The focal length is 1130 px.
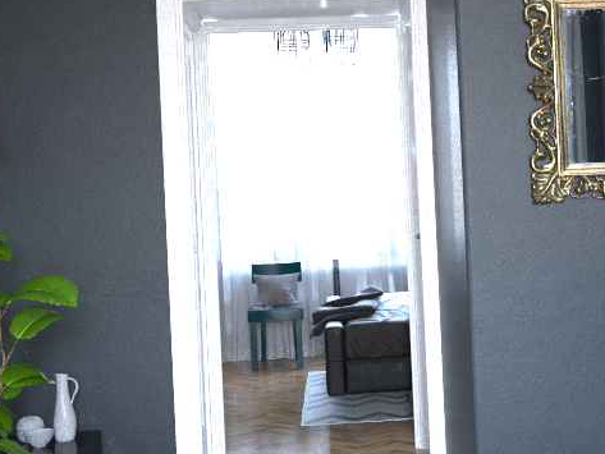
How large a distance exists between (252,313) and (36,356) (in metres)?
3.98

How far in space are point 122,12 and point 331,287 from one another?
4901 millimetres

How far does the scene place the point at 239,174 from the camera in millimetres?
9460

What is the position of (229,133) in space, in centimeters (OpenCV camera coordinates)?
(-59, -77, 940)

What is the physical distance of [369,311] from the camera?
693cm

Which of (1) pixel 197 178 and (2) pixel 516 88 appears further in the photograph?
(1) pixel 197 178

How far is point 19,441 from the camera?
472 cm

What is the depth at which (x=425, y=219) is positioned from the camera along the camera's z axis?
4.85m

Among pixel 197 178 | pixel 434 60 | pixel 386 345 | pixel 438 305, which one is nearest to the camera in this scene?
pixel 434 60

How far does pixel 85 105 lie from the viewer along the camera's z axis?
4.90 metres

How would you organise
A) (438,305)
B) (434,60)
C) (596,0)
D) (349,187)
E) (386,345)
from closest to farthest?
1. (596,0)
2. (434,60)
3. (438,305)
4. (386,345)
5. (349,187)

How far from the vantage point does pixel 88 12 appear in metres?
4.89

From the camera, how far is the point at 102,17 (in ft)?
16.0

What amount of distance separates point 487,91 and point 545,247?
0.56 meters

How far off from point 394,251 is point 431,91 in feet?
15.5

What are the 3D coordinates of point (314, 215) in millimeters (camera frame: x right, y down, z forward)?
(99, -96, 9413)

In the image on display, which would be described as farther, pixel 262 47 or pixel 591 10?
pixel 262 47

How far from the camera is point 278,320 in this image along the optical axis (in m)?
8.83

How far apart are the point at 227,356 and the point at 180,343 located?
466cm

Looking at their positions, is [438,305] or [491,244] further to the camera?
[438,305]

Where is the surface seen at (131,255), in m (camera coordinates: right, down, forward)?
(-0.72, 0.12, 4.92)

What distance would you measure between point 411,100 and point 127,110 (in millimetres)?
1559

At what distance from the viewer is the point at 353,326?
676cm
